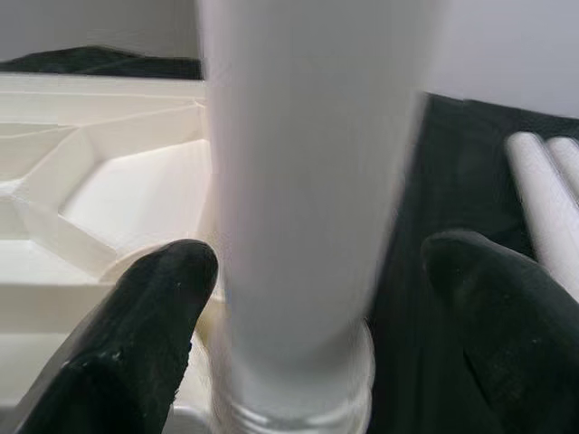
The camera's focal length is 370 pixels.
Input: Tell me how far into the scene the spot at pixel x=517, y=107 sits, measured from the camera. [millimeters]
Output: 385 millimeters
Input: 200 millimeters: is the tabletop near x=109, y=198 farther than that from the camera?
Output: yes
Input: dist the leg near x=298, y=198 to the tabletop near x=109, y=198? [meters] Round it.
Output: 0.22 meters
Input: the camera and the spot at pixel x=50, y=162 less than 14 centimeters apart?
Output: no
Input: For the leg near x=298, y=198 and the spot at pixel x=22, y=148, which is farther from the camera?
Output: the spot at pixel x=22, y=148
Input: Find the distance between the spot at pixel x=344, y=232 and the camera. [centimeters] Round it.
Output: 6 centimeters
